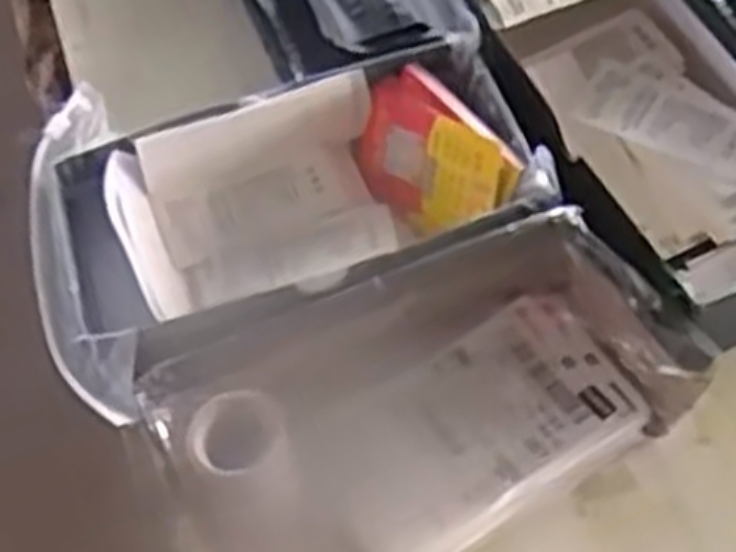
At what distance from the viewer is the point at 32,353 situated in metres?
2.097

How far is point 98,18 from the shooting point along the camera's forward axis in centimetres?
72.9

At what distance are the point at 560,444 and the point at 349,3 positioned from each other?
27.4 cm

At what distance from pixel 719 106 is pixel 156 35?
1.083ft

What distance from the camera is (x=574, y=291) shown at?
54.7 centimetres

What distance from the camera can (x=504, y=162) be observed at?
545mm

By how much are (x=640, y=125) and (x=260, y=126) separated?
18.8 centimetres

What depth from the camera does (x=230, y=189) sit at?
0.605 metres

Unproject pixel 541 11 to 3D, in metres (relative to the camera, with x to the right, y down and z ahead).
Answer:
(0.087, -0.133, 0.597)

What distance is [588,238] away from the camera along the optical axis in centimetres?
52.1

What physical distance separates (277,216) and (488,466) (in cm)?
16.2

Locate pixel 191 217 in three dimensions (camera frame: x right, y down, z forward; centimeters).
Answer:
(-8.7, -2.9, 59.5)

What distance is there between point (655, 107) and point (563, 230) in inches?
3.90

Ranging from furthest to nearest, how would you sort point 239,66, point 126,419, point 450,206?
point 239,66
point 450,206
point 126,419

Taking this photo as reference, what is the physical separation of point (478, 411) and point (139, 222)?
0.633 feet

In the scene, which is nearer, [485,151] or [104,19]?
[485,151]

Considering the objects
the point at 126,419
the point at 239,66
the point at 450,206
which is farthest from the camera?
the point at 239,66

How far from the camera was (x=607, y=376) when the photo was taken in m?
0.542

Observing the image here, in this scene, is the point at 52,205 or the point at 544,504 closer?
the point at 544,504

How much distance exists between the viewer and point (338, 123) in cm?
60.3

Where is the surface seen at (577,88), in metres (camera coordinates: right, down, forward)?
(0.106, -0.095, 0.600)

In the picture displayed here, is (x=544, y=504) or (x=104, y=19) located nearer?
(x=544, y=504)

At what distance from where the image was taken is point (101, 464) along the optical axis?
2.154 metres
